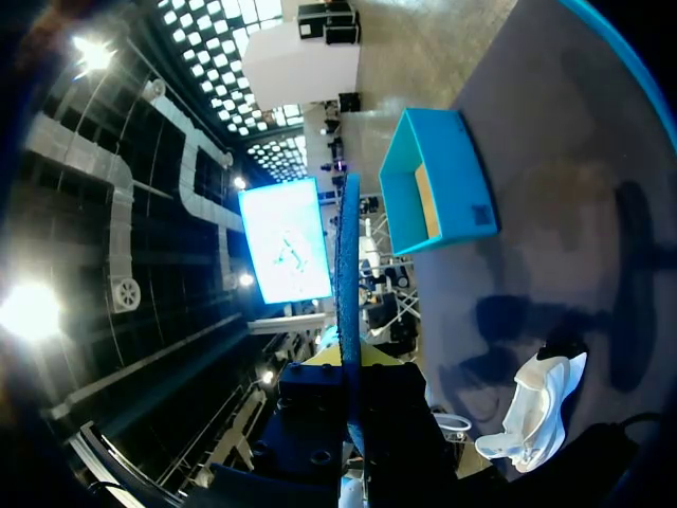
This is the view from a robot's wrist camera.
> Estimate how far from the lens the surface at (237, 428) is. [cm] A rough figure will do. Write numbers in words.
Four hundred forty-three centimetres
> Of the two, the surface at (223, 144) and the surface at (493, 364), which is closest to the camera?
The surface at (493, 364)
> How far is the surface at (233, 374) from the surface at (493, 364) (cm)? A rough figure will do. Write numbers in words.
Six hundred eighty-one centimetres
